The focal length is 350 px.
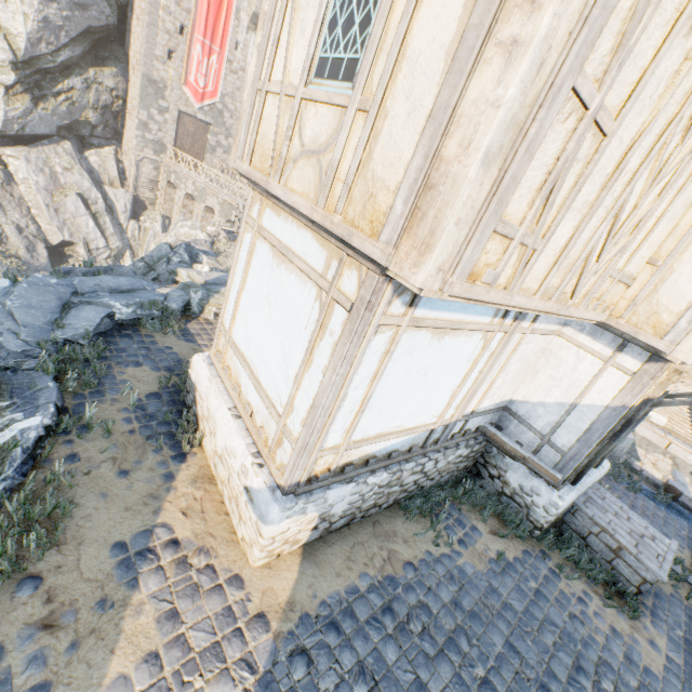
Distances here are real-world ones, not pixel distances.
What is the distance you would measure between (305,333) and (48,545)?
3.59m

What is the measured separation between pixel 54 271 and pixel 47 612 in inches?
276

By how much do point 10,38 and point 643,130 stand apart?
3178cm

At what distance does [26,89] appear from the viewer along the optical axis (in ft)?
70.6

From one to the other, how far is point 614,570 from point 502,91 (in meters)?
8.05

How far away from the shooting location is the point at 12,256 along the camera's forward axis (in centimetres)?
2203

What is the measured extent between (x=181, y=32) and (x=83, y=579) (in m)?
36.9

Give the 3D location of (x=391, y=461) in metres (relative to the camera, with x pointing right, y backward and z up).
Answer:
(0.70, -5.28, -1.76)

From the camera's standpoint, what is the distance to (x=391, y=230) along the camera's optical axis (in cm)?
259

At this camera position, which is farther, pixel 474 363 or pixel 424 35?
pixel 474 363

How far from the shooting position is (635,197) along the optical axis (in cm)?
356

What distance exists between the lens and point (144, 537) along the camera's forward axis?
413cm

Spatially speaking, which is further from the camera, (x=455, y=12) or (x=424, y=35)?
(x=424, y=35)

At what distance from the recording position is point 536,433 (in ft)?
21.8

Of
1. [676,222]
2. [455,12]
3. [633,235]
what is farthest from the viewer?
[676,222]

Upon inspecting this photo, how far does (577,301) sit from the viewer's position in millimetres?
4328

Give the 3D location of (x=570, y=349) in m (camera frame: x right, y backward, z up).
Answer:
(4.05, -6.25, -0.07)

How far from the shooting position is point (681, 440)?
15.2 m

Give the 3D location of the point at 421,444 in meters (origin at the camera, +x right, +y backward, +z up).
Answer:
(1.24, -5.71, -1.63)

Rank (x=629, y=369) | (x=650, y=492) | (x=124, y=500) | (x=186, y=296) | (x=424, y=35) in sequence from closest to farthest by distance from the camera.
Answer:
1. (x=424, y=35)
2. (x=124, y=500)
3. (x=629, y=369)
4. (x=186, y=296)
5. (x=650, y=492)

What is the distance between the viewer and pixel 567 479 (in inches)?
248

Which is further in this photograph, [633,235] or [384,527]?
[384,527]

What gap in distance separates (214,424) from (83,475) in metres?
1.68
